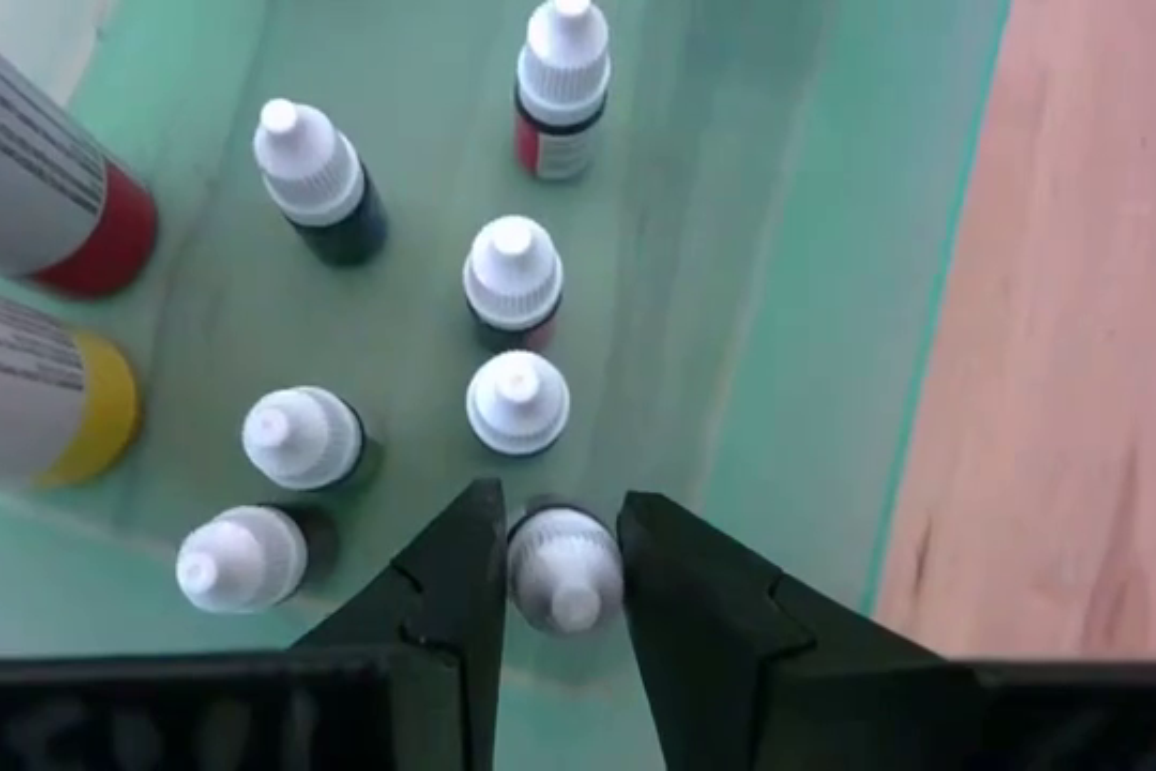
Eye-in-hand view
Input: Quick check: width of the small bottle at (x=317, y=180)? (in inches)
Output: Looks like 0.6 in.
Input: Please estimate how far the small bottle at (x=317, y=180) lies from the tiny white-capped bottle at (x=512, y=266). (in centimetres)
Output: Approximately 3.8 cm.
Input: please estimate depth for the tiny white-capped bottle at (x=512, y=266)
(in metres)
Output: 0.111 m.
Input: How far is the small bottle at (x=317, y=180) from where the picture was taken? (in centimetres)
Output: It's 11.8 cm away.
